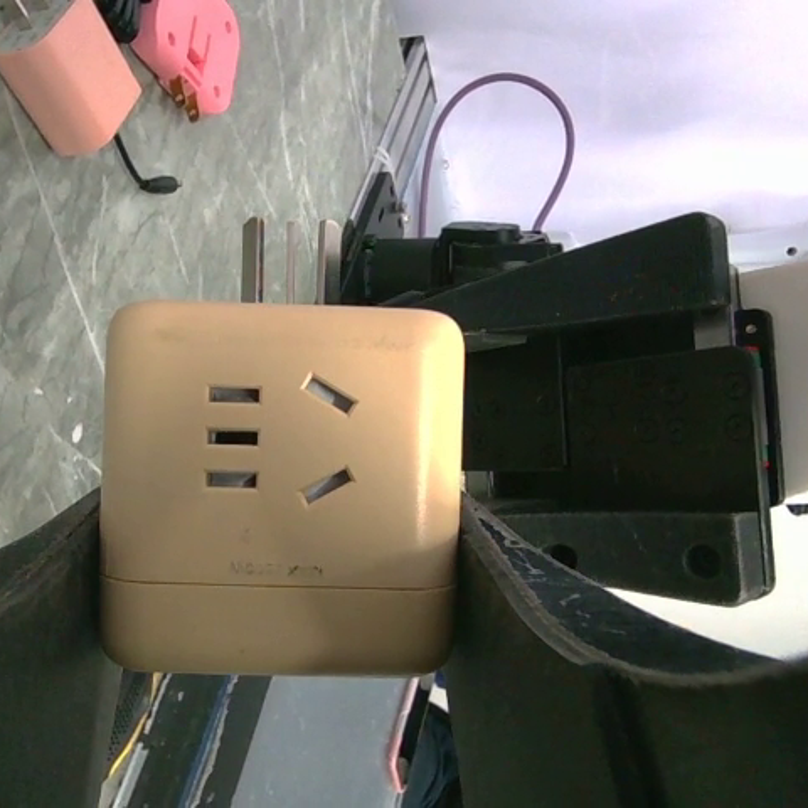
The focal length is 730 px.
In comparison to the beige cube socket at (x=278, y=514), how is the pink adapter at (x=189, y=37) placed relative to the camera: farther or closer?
Farther
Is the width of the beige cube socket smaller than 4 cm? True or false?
False
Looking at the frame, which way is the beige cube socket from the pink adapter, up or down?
Down
